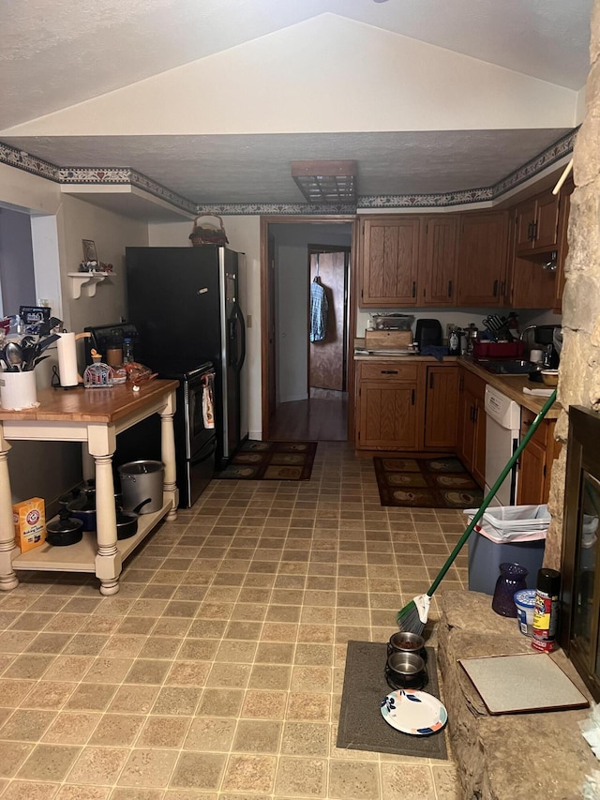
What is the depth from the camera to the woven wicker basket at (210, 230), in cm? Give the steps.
Edges: (188, 238), (228, 239)
Real size across the view ≈ 32.0 cm
Size in the image = √((228 − 188)² + (239 − 238)²) = 40 px
Focal length ≈ 580 px
Depth = focal length × real size / size in the image = 580 × 32.0 / 40 = 464.0 cm
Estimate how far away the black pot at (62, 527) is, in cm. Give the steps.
Edges: (64, 508), (64, 546)
Real size across the view ≈ 19.6 cm
Size in the image = 546 − 508 = 38 px
Depth = focal length × real size / size in the image = 580 × 19.6 / 38 = 299.2 cm
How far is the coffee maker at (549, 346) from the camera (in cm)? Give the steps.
Edges: (549, 325), (549, 368)
Real size across the view ≈ 30.0 cm
Size in the image = 368 − 325 = 43 px
Depth = focal length × real size / size in the image = 580 × 30.0 / 43 = 404.7 cm
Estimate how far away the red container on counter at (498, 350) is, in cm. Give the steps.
Edges: (472, 350), (524, 350)
Real size across the view ≈ 39.3 cm
Size in the image = 524 − 472 = 52 px
Depth = focal length × real size / size in the image = 580 × 39.3 / 52 = 438.3 cm
